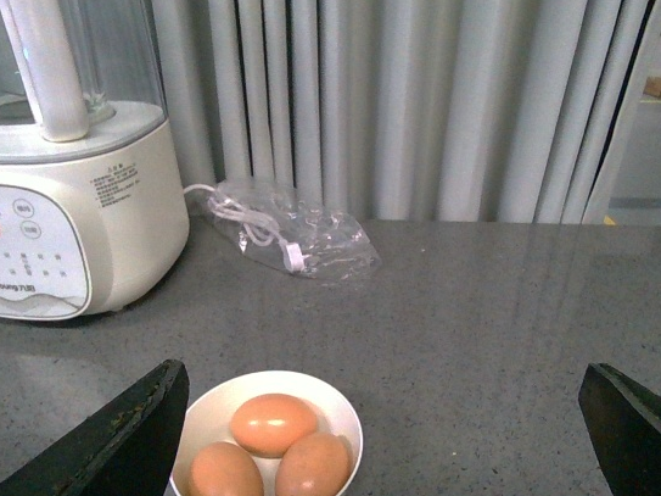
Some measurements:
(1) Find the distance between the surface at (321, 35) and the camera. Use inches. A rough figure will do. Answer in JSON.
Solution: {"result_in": 23}
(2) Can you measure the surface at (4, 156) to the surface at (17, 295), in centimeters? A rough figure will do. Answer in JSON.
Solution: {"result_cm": 13}
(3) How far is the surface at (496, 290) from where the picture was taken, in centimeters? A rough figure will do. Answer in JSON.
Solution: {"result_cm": 53}
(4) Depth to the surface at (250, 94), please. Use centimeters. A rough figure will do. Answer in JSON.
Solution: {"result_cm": 61}
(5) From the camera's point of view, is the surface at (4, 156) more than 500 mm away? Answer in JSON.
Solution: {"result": false}
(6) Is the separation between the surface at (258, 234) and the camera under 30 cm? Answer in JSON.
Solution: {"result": false}
